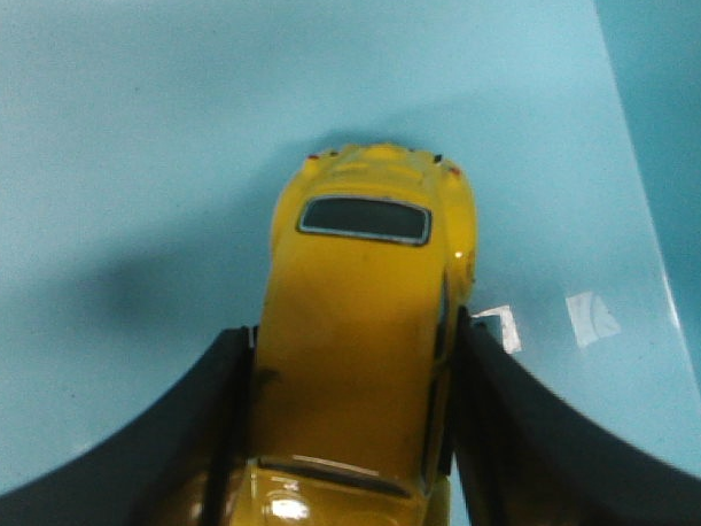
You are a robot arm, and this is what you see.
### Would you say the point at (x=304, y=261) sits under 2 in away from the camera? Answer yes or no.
No

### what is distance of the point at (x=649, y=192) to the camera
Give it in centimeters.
Depth: 16.4 cm.

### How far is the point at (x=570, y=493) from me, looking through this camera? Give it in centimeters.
That's 6.6 cm.

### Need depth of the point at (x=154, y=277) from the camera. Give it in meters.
It's 0.167 m away.

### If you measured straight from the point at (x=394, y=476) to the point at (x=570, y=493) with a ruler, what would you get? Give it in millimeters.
Looks like 44 mm.

